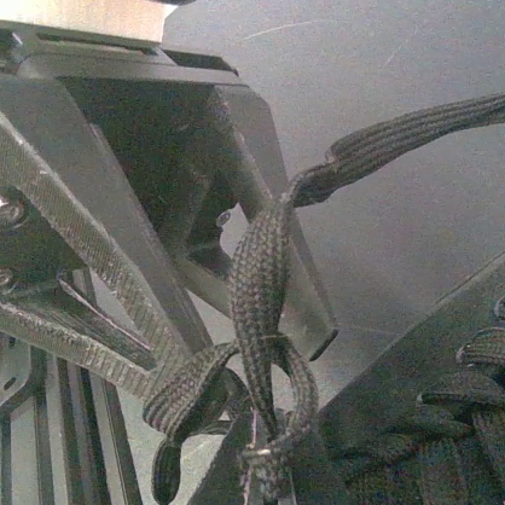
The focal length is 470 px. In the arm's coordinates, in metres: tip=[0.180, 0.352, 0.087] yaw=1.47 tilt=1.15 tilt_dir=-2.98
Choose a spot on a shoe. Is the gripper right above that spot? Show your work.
Shoe: at (382, 404)
Going straight down, the gripper lands at: (393, 502)
Offset right in the picture ≈ 0.012 m (measured in the arm's xy plane; from this camera angle, the point appears left of the landing spot)
Offset up in the picture ≈ 0.018 m
Picture right, in the arm's axes = (cos(yaw), sin(yaw)) = (cos(1.47), sin(1.47)) = (0.101, 0.995)
Picture up, in the arm's axes = (-sin(yaw), cos(yaw)) = (-0.995, 0.101)
Move = offset right × picture right + offset up × picture up = 0.012 × (0.101, 0.995) + 0.018 × (-0.995, 0.101) = (-0.017, 0.014) m
Target = tip + move = (0.180, 0.352) + (-0.017, 0.014) = (0.163, 0.366) m
Length of the move = √((-0.017)² + 0.014²) = 0.022 m
Lined up (within 0.02 m)? 0.022 ≥ 0.02, so no
